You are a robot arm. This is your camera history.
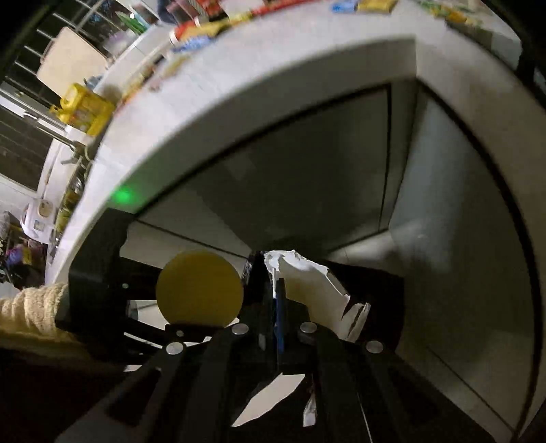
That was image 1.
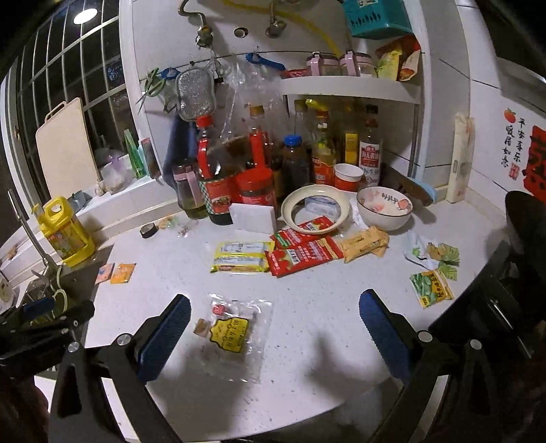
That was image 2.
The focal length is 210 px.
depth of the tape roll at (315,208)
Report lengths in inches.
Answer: 19.1
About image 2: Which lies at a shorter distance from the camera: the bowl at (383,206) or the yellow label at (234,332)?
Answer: yellow label
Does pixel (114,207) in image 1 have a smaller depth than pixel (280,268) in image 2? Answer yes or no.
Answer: Yes.
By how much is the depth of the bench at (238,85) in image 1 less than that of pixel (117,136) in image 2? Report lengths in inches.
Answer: 18.3
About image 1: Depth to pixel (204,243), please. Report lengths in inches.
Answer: 16.4
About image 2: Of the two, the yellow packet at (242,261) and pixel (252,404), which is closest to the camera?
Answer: pixel (252,404)
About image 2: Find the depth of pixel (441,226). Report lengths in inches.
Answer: 15.7
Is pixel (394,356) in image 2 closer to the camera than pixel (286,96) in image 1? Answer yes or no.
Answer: Yes.
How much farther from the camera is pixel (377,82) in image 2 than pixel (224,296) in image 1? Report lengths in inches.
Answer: 4.8
